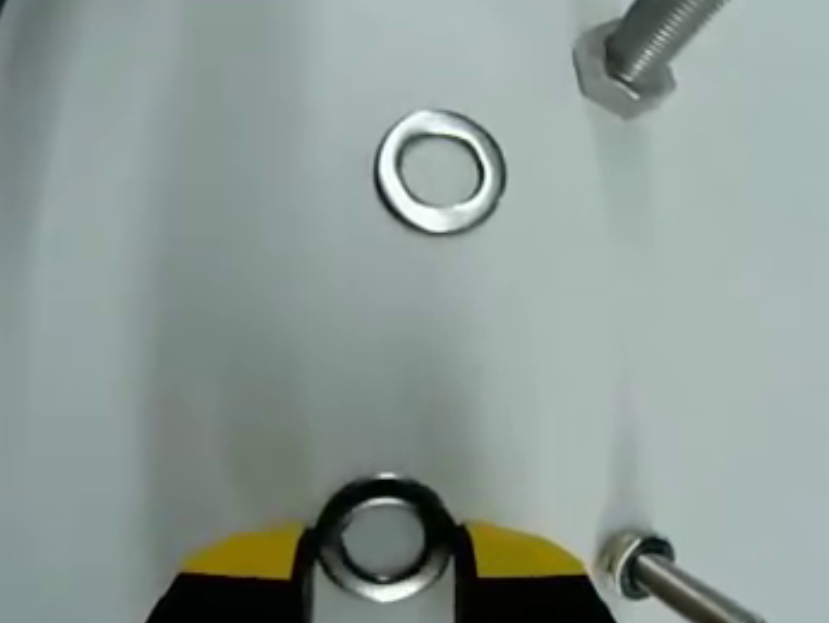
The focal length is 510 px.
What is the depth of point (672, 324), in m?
0.13
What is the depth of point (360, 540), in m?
0.12
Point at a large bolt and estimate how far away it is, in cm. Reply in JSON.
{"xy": [621, 56], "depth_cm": 11.8}
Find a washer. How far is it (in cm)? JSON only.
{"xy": [430, 123], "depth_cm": 13.4}
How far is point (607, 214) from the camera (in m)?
0.13
